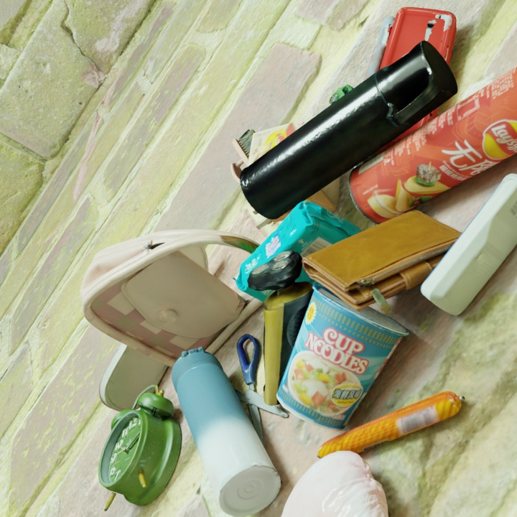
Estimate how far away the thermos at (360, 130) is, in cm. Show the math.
Opposite edges: (248, 203), (447, 63)
Physical span parallel to the image plane ≈ 24.7 cm
Apparent span = √((447 − 248)² + (203 − 63)²) = 243 px
Focal length ≈ 660 px
Depth = focal length × physical span ÷ apparent span = 660 × 24.7 ÷ 243 = 67.1 cm
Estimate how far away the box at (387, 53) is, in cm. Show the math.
Opposite edges: (419, 8), (384, 150)
Physical span parallel to the image plane ≈ 17.3 cm
Apparent span = √((419 − 384)² + (150 − 8)²) = 146 px
Depth = focal length × physical span ÷ apparent span = 660 × 17.3 ÷ 146 = 78.2 cm
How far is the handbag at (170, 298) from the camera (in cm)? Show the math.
Opposite edges: (81, 302), (261, 303)
Physical span parallel to the image plane ≈ 22.4 cm
Apparent span = √((261 − 81)² + (303 − 302)²) = 180 px
Depth = focal length × physical span ÷ apparent span = 660 × 22.4 ÷ 180 = 82.1 cm
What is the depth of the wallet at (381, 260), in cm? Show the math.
Opposite edges: (327, 289), (459, 231)
Physical span parallel to the image plane ≈ 13.2 cm
Apparent span = √((459 − 327)² + (289 − 231)²) = 144 px
Depth = focal length × physical span ÷ apparent span = 660 × 13.2 ÷ 144 = 60.5 cm
